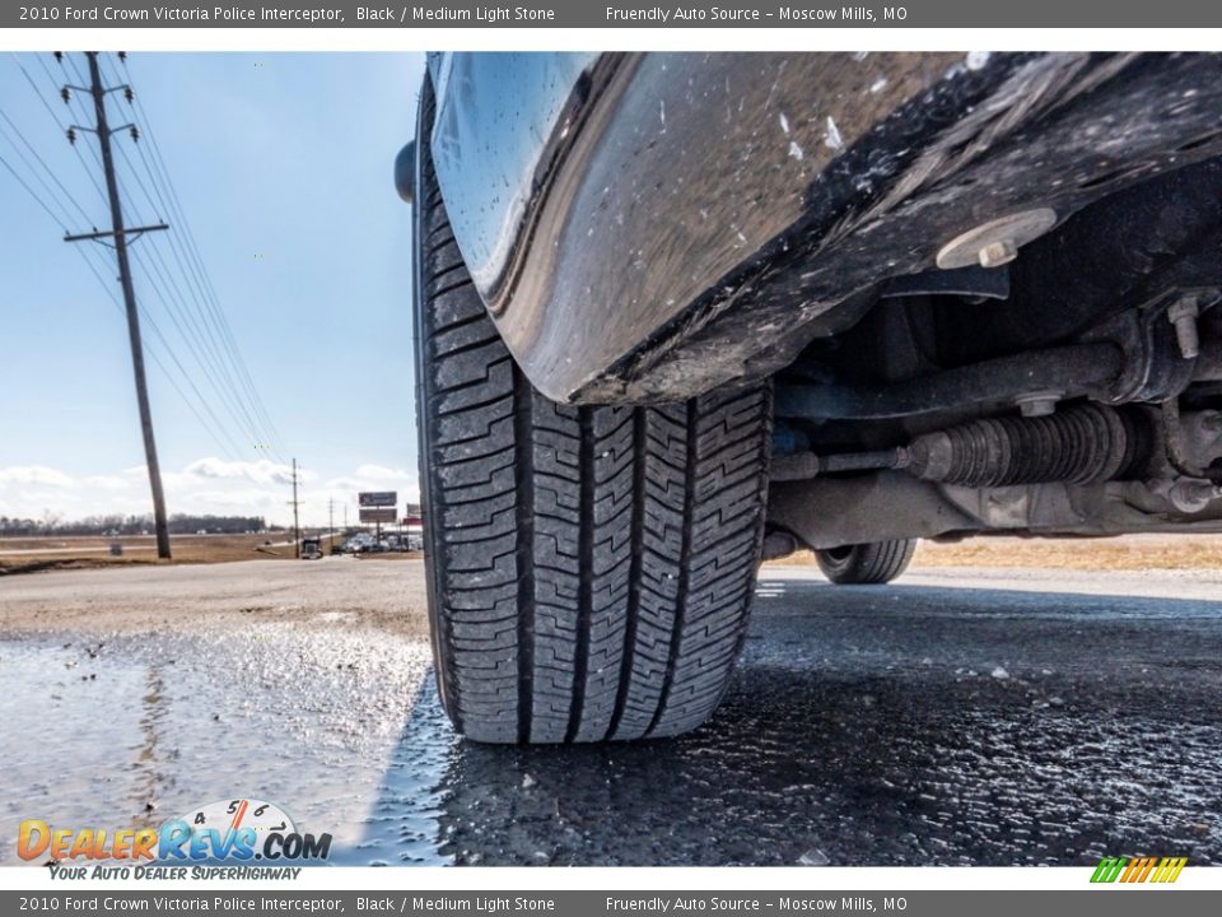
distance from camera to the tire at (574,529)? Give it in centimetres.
55.5
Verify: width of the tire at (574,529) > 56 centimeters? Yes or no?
no
